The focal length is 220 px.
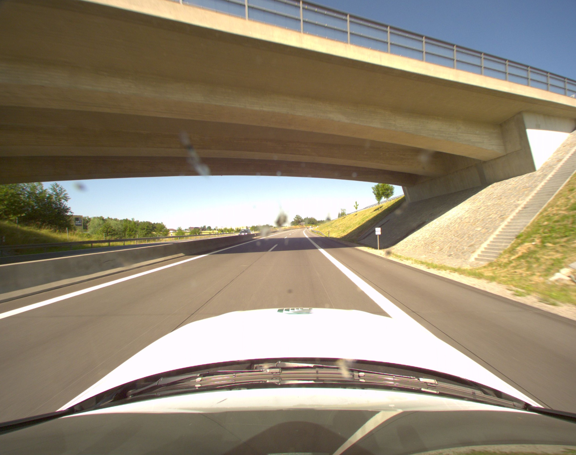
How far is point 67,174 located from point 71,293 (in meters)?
16.3

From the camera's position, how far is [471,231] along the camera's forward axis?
12297 millimetres

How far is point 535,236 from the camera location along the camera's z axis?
907 centimetres

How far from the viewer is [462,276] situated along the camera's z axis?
21.6ft

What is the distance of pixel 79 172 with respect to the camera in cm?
1612

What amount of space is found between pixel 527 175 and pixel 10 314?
23.4m

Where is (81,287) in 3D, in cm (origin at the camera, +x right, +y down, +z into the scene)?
(-563, 163, 577)

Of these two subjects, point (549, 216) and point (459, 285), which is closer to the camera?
point (459, 285)

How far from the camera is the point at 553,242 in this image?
8267mm

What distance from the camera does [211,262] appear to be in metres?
9.96

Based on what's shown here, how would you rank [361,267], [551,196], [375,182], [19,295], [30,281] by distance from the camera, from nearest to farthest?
1. [19,295]
2. [30,281]
3. [361,267]
4. [551,196]
5. [375,182]

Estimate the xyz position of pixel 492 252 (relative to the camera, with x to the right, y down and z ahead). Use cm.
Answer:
(923, 120, 994)

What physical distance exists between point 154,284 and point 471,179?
23.7 meters

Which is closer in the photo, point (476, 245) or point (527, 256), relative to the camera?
point (527, 256)

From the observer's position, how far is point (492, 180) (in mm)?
16718

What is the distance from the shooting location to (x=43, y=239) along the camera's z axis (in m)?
21.0

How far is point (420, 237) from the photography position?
16278 millimetres

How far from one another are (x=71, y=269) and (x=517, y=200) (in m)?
20.1

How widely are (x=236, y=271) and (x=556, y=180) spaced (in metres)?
17.1

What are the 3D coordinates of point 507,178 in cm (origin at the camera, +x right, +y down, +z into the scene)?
(1553, -336, 1551)

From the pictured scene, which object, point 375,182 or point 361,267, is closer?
point 361,267

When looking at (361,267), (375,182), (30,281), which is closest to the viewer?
(30,281)

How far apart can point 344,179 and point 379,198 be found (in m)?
36.1
